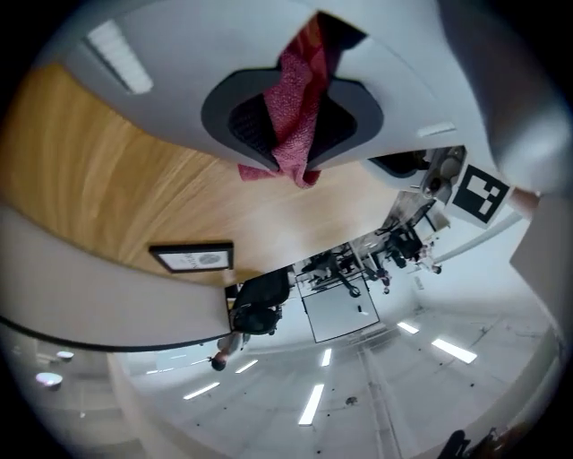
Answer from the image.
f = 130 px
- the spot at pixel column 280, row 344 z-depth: 463 centimeters.
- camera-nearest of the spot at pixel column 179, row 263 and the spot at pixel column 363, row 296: The spot at pixel column 179, row 263.
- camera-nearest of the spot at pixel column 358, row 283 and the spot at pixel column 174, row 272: The spot at pixel column 174, row 272.
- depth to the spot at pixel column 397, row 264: 472 centimeters.
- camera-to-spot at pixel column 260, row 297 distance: 76 centimeters.
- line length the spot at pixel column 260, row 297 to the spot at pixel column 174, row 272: 53 centimeters.
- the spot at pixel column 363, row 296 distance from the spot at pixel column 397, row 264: 415 centimeters.
